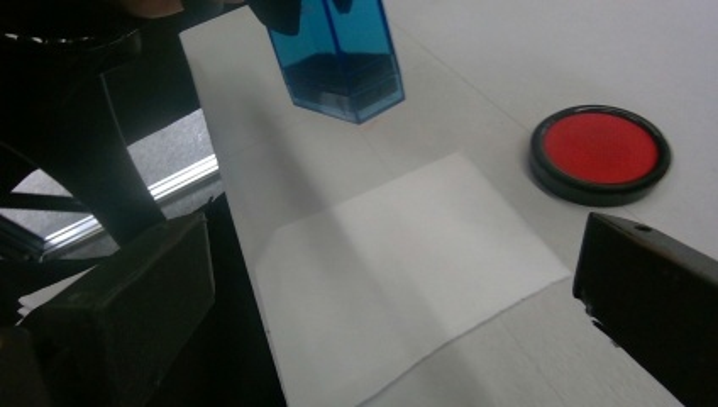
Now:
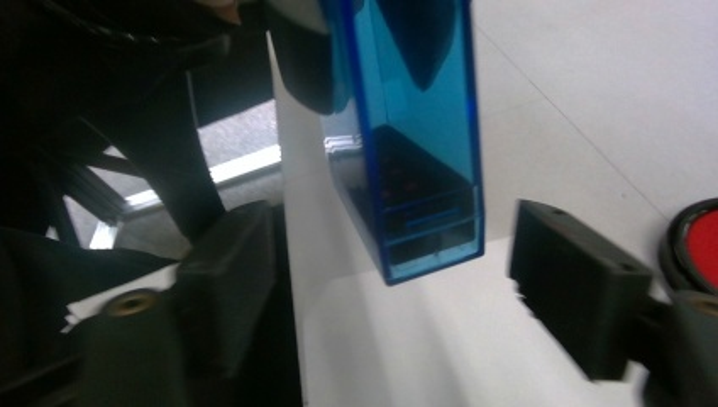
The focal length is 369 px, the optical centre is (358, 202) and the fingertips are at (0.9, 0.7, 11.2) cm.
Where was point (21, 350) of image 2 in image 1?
out of view
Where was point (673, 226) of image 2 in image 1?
[534, 135]
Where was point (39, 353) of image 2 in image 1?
out of view
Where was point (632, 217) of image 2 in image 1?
[509, 137]
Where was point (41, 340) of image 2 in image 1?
out of view
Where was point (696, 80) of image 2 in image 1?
[546, 31]
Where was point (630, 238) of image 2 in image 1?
[508, 152]
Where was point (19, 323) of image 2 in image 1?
out of view
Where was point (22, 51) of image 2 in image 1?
out of view
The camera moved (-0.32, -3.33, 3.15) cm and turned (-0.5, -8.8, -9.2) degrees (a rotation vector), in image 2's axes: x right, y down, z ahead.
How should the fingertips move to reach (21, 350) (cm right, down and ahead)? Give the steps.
In image 1: out of view, so can't triangulate
Depth by eye ≈ 18.3 cm
Right of the camera = (x - centre x) · depth / focal length = (21 - 358) · 18.3 / 369 = -16.7 cm
Down from the camera = (y - centre y) · depth / focal length = (350 - 202) · 18.3 / 369 = 7.3 cm
Offset = (right, down, depth) - fingertips = (-16.7, 7.3, 18.3) - (0.9, 0.7, 11.2) = (-17.6, 6.6, 7.1) cm
Between the fingers? no
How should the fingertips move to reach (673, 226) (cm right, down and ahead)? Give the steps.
In image 1: (534, 135)
Lens distortion: small
With the camera's turn undone = (534, 135) rotated by (0.5, 8.8, 9.2) degrees = (620, 162)
Shift in y = 162 - 226 = -64 px
Pixels from centre = 162 - 202 = -40 px
Depth = (focal length · move down - pixels from centre · move ahead) / shift = (369 · (-3.33) - (-40) · 3.15) / (-64) = (-1228.77 - (-126)) / (-64) = -1102.77 / (-64) = 17.2 cm
Right of the camera = (x - centre x) · depth / focal length = (673 - 358) · 17.2 / 369 = 14.7 cm
Down from the camera = (y - centre y) · depth / focal length = (226 - 202) · 17.2 / 369 = 1.1 cm
Offset = (right, down, depth) - fingertips = (14.7, 1.1, 17.2) - (0.9, 0.7, 11.2) = (13.8, 0.4, 6.0) cm
Between the fingers? no
